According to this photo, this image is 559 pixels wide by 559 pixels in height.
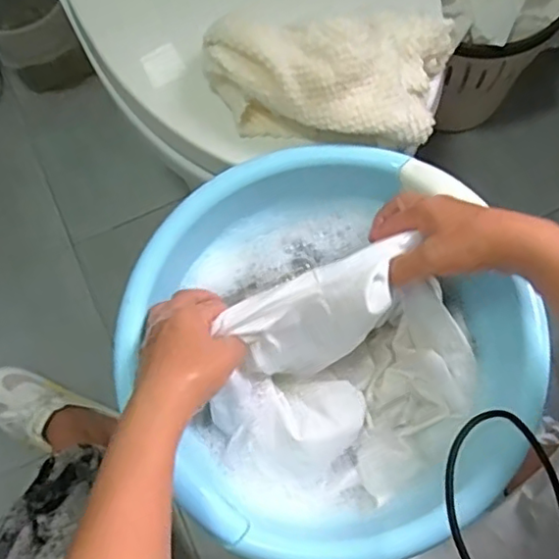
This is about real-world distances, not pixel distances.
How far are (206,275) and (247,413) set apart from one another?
139mm

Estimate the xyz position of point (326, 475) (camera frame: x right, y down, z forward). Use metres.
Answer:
(0.041, 0.170, 0.530)

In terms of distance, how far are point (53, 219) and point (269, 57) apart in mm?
652

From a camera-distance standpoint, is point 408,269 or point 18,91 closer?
point 408,269

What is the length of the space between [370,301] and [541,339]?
151 millimetres

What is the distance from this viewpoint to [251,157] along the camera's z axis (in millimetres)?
580

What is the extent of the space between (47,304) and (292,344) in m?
0.65

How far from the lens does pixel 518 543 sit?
1.912 feet

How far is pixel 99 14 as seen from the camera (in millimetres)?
653

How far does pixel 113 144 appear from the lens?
3.540ft

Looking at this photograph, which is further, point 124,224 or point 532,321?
point 124,224

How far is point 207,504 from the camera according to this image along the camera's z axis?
465mm

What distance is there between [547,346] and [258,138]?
1.038ft

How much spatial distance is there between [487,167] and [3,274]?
2.675ft

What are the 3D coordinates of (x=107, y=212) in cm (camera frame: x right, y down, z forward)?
(-28.8, -11.2, 105.6)

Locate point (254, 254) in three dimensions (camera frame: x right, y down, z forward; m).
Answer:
(-0.023, -0.024, 0.591)

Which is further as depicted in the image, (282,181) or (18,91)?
(18,91)

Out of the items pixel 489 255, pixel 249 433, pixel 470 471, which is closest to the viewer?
pixel 489 255

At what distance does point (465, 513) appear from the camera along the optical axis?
18.09 inches

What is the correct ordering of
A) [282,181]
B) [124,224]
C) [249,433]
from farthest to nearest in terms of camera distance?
[124,224], [282,181], [249,433]

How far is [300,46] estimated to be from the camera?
1.740ft

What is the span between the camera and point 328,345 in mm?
504

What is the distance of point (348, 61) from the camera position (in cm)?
51.8
